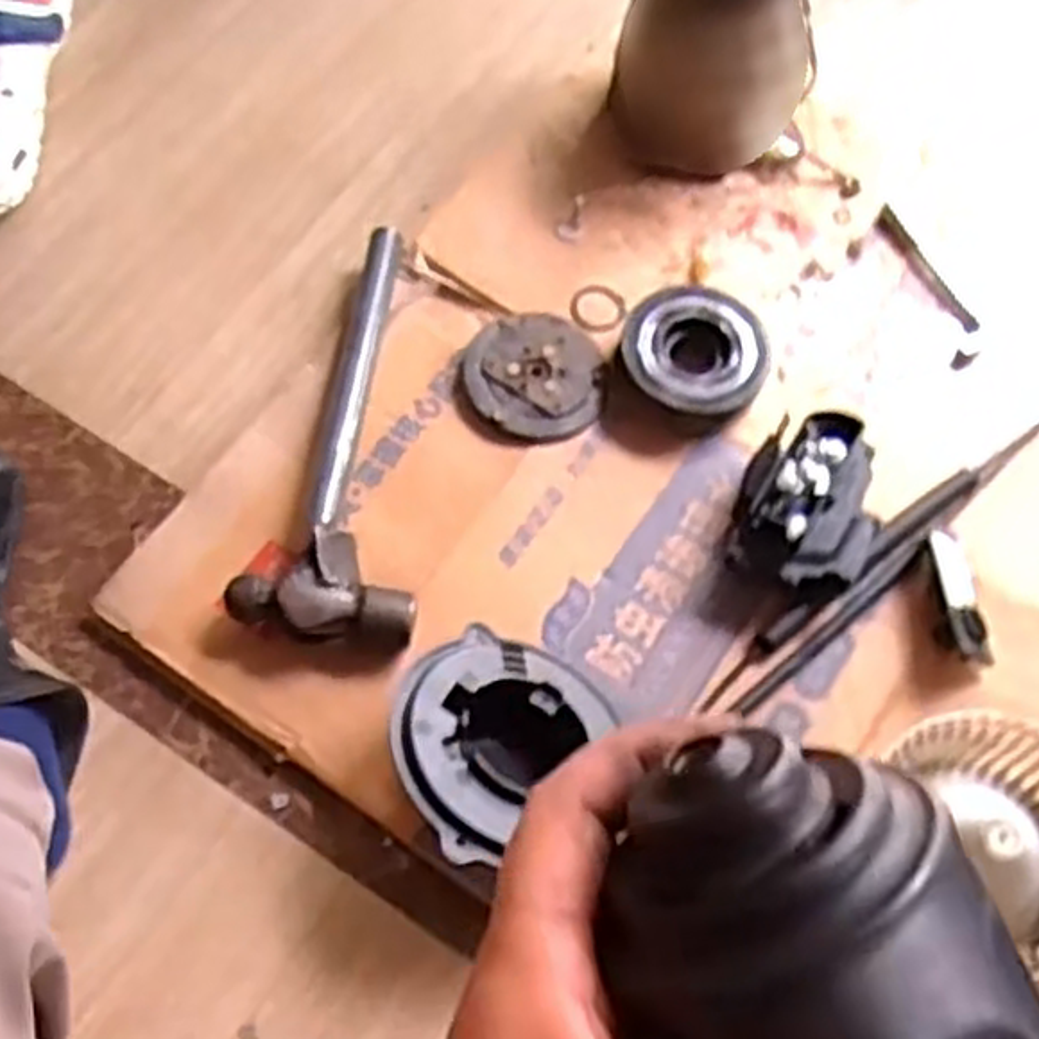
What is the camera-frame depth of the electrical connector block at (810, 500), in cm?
80.4
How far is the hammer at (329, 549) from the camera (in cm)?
84.8
